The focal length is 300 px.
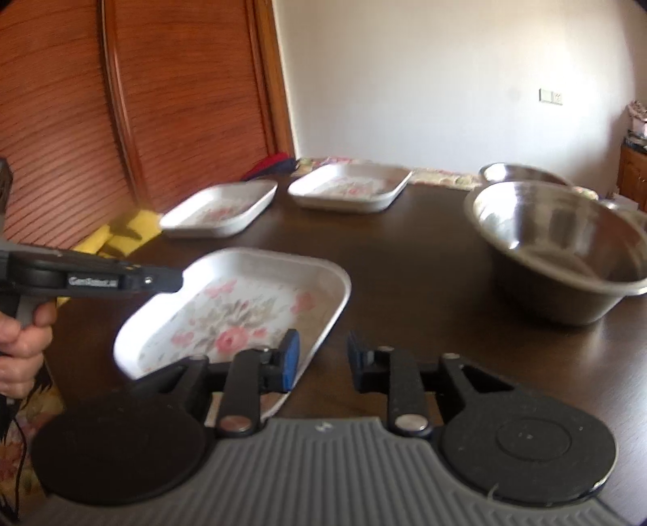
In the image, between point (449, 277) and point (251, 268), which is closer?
point (449, 277)

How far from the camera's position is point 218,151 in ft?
3.487

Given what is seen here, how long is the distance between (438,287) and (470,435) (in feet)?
0.598

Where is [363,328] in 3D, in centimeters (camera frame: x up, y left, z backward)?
(-4.1, -2.5, -19.6)

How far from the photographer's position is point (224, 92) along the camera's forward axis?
100.3 cm

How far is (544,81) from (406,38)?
962 millimetres

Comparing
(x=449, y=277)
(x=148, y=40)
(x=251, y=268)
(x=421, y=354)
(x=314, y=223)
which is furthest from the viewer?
(x=148, y=40)

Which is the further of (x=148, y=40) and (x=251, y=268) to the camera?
(x=148, y=40)

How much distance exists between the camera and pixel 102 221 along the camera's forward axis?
28.50 inches

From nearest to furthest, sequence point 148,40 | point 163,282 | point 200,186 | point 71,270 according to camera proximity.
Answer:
point 71,270 < point 163,282 < point 148,40 < point 200,186

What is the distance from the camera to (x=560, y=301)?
0.144m

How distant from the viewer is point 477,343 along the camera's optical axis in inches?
6.62

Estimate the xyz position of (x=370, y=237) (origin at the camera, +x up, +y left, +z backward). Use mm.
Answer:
(29, -46, -300)

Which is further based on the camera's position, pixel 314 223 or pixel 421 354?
pixel 314 223

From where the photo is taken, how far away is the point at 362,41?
1661 millimetres

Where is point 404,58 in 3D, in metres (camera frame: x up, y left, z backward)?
(1.400, -0.536, -1.620)

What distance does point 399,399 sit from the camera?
66 mm

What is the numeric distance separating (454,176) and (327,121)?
129.4 cm

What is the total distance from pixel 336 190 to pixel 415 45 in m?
1.849

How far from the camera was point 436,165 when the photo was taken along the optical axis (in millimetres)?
1950

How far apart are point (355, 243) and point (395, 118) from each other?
196.2 cm

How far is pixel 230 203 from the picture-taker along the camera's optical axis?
0.438 metres

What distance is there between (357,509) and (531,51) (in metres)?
2.219
